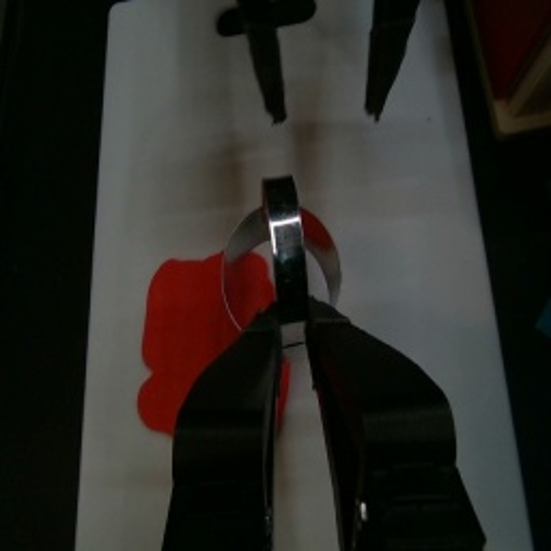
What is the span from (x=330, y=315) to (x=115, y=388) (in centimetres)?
20.5

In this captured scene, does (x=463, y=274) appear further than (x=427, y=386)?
Yes

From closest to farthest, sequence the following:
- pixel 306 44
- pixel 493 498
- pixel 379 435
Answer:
1. pixel 379 435
2. pixel 493 498
3. pixel 306 44

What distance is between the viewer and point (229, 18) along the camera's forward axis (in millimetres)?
297

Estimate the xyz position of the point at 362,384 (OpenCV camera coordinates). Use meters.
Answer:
(0.021, 0.020, 0.081)

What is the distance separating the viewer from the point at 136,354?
25.9 cm

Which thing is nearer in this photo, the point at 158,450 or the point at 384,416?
the point at 384,416

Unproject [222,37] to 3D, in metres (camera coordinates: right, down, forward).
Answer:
(-0.046, -0.157, 0.296)

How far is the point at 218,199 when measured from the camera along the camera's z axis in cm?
27.1

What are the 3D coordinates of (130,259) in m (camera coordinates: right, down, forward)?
(-0.119, -0.010, 0.275)

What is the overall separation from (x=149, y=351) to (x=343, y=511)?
0.197 meters

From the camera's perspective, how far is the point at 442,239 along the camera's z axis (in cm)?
23.7

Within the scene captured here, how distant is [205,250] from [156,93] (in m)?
0.123

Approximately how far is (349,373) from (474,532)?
34 millimetres

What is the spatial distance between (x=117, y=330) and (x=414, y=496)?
0.252 metres

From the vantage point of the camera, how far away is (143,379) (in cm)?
25.5

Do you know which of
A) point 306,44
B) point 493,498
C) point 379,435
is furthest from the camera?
point 306,44

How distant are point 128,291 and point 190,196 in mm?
76

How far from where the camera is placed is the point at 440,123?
254 millimetres

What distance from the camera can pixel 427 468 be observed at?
0.231 ft

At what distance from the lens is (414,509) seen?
2.58 inches

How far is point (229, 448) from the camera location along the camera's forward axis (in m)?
0.070

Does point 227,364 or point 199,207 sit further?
point 199,207
